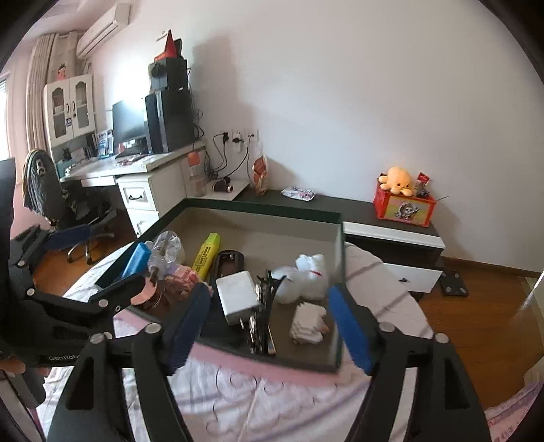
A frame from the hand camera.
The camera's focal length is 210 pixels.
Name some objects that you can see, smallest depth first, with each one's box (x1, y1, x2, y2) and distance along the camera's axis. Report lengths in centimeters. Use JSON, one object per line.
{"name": "white folded tissue", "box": [290, 302, 329, 344], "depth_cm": 18.3}
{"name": "white power adapter", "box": [216, 271, 262, 325], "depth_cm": 20.5}
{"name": "white folded tissue", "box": [272, 254, 329, 304], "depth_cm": 21.3}
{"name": "white plush toy", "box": [295, 254, 328, 300], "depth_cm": 21.8}
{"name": "clear plastic bottle", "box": [148, 231, 185, 284], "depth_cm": 22.7}
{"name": "yellow highlighter", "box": [192, 233, 220, 280], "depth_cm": 27.5}
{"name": "orange octopus plush", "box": [378, 166, 413, 197], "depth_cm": 86.3}
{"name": "red cardboard box", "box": [373, 182, 436, 227], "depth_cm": 89.3}
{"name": "black computer tower", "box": [145, 89, 196, 153], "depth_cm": 95.7}
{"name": "clear plastic bottle", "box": [188, 152, 207, 197], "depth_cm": 111.4}
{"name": "computer monitor", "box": [112, 99, 147, 149], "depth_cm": 115.1}
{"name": "white power adapter", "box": [232, 132, 244, 153], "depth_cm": 115.3}

